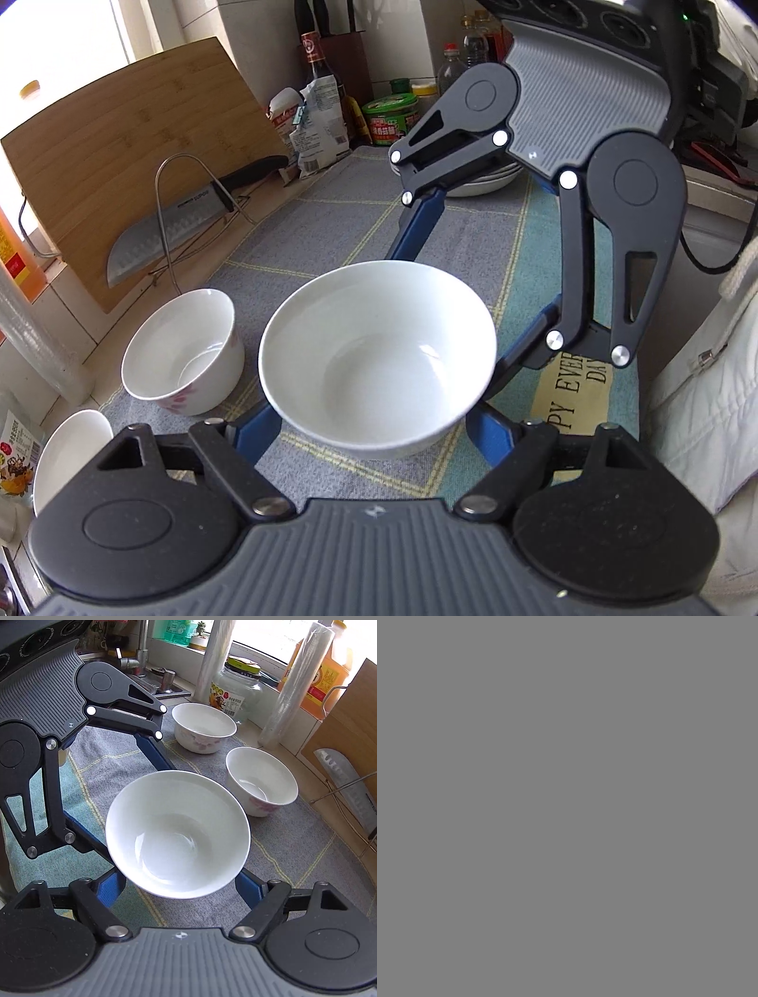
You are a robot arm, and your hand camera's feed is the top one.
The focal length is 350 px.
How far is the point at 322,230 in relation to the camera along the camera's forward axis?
1.329 ft

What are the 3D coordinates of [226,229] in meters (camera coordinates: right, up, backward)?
(-0.215, 0.129, -0.469)

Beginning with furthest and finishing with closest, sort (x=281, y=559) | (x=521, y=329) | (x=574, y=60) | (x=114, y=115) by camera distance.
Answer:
(x=114, y=115), (x=521, y=329), (x=574, y=60), (x=281, y=559)

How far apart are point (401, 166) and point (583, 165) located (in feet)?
0.342

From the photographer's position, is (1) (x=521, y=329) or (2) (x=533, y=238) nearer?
(1) (x=521, y=329)

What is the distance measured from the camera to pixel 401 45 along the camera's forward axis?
546mm

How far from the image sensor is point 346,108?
55.3cm

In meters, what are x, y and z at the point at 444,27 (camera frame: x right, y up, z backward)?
(0.150, 0.622, -0.555)

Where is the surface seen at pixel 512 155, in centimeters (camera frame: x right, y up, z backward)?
(5.9, 7.0, -13.3)

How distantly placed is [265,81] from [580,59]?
0.602 meters

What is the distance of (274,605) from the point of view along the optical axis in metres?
0.034

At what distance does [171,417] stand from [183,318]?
86 mm

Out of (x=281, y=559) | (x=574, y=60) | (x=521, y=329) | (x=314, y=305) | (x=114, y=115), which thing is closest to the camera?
(x=281, y=559)

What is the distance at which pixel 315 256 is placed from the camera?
1.211 ft

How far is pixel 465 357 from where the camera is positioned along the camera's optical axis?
161mm

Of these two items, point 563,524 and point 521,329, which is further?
point 521,329

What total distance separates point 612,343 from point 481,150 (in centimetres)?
10.1

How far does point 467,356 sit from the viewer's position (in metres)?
0.160

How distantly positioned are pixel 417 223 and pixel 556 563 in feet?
0.552

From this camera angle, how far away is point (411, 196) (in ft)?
0.584

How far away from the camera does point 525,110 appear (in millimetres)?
123

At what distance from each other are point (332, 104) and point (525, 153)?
19.88 inches

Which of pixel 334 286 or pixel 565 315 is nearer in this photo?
pixel 565 315
